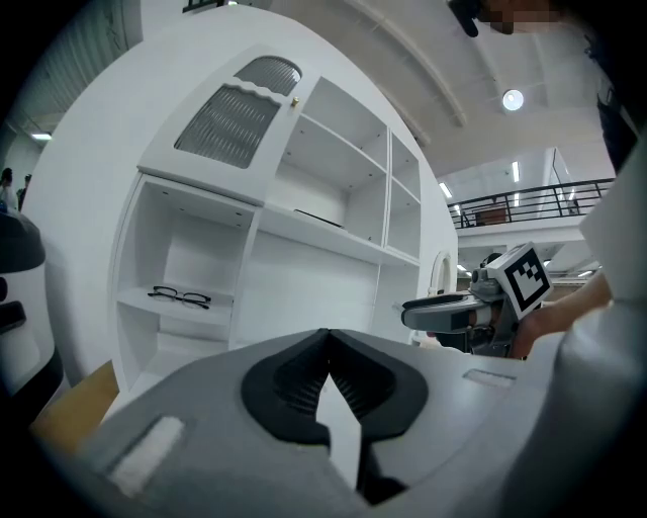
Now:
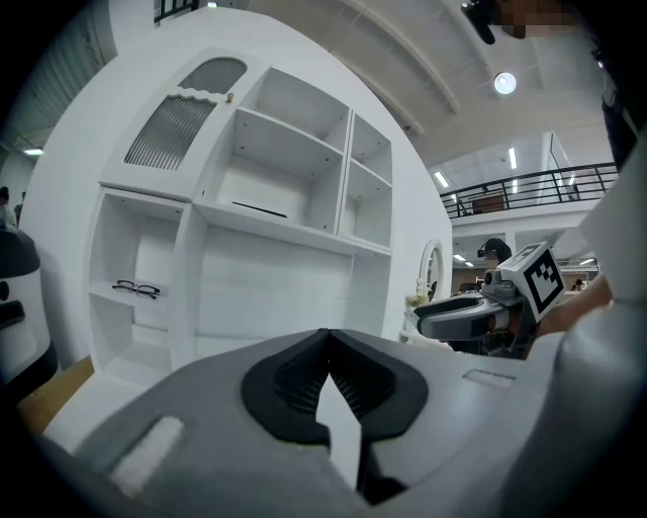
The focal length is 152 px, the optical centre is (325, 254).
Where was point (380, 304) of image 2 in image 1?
hidden
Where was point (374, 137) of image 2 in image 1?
[404, 154]
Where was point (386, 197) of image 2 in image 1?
[414, 212]
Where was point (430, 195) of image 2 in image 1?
[440, 207]
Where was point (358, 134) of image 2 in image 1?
[393, 151]
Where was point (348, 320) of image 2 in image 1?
[373, 326]
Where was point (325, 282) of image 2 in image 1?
[355, 289]
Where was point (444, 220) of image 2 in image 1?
[452, 231]
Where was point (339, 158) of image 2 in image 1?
[382, 175]
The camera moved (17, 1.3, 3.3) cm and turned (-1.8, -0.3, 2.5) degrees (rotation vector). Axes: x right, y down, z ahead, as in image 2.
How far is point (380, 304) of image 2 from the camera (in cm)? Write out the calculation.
In image 1: hidden, so can't triangulate
Depth ≈ 62.1 cm
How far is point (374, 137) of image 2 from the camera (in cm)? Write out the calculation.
In image 1: (404, 154)
Lens distortion: too large to triangulate
Depth ≈ 67.6 cm
